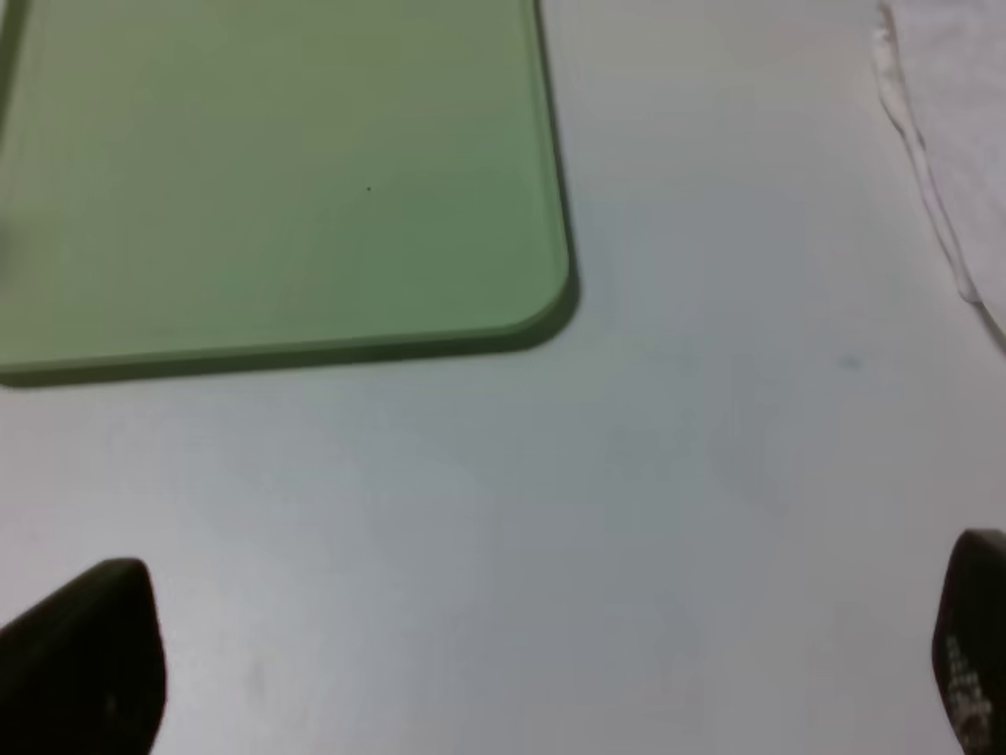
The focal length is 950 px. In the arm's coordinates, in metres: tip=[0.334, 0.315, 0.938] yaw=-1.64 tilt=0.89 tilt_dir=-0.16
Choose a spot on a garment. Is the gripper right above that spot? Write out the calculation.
Garment: at (943, 172)
Spot straight below the gripper: below the image
Gap right in the image ≈ 0.210 m
Gap up in the image ≈ 0.247 m
Image right, in the arm's axes = (cos(yaw), sin(yaw)) = (cos(-1.64), sin(-1.64)) = (-0.069, -0.998)
Image up, in the arm's axes = (-sin(yaw), cos(yaw)) = (0.998, -0.069)
Move = gap right × image right + gap up × image up = 0.210 × (-0.069, -0.998) + 0.247 × (0.998, -0.069) = (0.232, -0.227) m
Goal = tip + move = (0.334, 0.315) + (0.232, -0.227) = (0.566, 0.088) m
Distance to move = √(0.232² + (-0.227)²) = 0.325 m
Lined up (within 0.02 m)? 0.325 ≥ 0.02, so no
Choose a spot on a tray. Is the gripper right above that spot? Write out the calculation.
Tray: at (282, 172)
Spot straight below the gripper: below the image
Gap right in the image ≈ -0.082 m
Gap up in the image ≈ 0.256 m
Image right, in the arm's axes = (cos(yaw), sin(yaw)) = (cos(-1.64), sin(-1.64)) = (-0.069, -0.998)
Image up, in the arm's axes = (-sin(yaw), cos(yaw)) = (0.998, -0.069)
Move = gap right × image right + gap up × image up = -0.082 × (-0.069, -0.998) + 0.256 × (0.998, -0.069) = (0.261, 0.064) m
Goal = tip + move = (0.334, 0.315) + (0.261, 0.064) = (0.595, 0.379) m
Distance to move = √(0.261² + 0.064²) = 0.269 m
Lined up (within 0.02 m)? 0.269 ≥ 0.02, so no
